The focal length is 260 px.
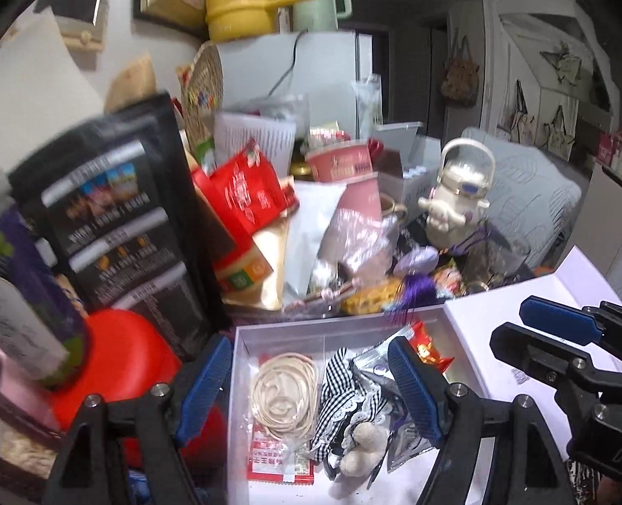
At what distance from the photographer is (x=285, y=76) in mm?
662

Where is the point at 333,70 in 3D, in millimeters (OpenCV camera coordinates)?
(73, -582, 661)

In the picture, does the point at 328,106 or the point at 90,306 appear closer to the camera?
the point at 90,306

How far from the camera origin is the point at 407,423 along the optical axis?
0.166 m

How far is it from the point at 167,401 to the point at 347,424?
146 millimetres

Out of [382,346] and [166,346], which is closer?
[166,346]

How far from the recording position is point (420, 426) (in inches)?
2.61

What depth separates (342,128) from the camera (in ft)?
2.559

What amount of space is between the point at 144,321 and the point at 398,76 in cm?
379.0

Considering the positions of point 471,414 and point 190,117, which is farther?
point 190,117

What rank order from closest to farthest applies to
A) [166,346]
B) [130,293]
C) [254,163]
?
[166,346], [130,293], [254,163]

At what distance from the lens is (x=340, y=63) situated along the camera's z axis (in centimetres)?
64.8

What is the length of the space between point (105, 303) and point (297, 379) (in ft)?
0.568

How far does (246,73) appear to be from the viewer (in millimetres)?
641

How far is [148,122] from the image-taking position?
0.459ft

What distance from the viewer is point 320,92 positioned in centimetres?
70.4

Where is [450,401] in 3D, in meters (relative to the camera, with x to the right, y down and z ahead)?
(0.046, 0.048, 0.064)

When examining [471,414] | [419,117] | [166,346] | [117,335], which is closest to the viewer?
[471,414]

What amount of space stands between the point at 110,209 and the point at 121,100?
0.088m

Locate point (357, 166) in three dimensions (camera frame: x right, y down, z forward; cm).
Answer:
(5.6, -10.3, 29.2)

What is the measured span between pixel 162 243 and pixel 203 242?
38 mm

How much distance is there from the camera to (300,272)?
273 mm

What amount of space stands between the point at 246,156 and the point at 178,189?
0.197 meters
